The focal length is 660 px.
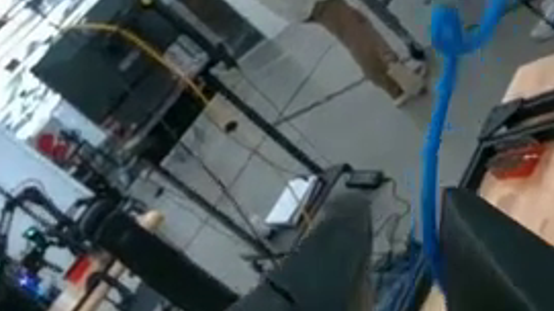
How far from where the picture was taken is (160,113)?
2.939m

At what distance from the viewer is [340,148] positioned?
3835mm

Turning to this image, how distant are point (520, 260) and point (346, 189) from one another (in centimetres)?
317.6

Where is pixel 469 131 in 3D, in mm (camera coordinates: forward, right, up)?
(2685, 801, 98)

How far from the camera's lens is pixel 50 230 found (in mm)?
3022

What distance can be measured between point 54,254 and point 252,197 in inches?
45.23

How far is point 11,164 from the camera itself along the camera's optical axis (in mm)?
3440

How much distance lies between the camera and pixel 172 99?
2954 millimetres

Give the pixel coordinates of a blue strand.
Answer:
(450,68)

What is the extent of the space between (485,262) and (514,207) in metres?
0.713

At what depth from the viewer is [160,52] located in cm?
295.3

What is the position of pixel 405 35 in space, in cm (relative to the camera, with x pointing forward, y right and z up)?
(352.7, 70.5, 65.3)

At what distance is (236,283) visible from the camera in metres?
3.563

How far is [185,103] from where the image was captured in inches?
119.34
